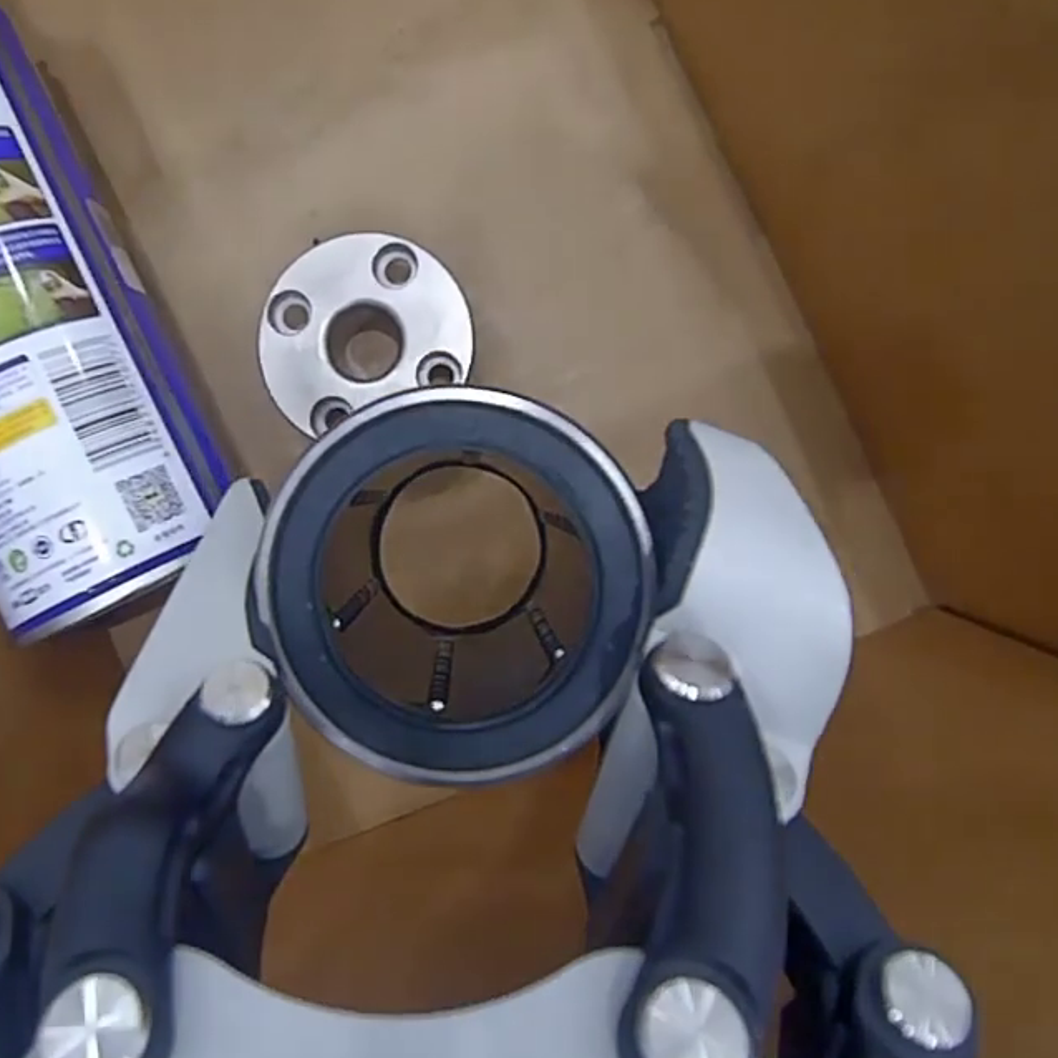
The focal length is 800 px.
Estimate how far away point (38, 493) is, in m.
0.17
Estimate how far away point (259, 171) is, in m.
0.22
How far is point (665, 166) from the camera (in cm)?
21.0
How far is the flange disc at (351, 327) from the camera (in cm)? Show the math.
Real span ≈ 5.4 cm
Edge pixels: (259, 363), (458, 286)
Apparent span = √((458 - 259)² + (363 - 286)²) = 213 px
Depth = focal length × real span / apparent span = 800 × 5.4 / 213 = 20.3 cm
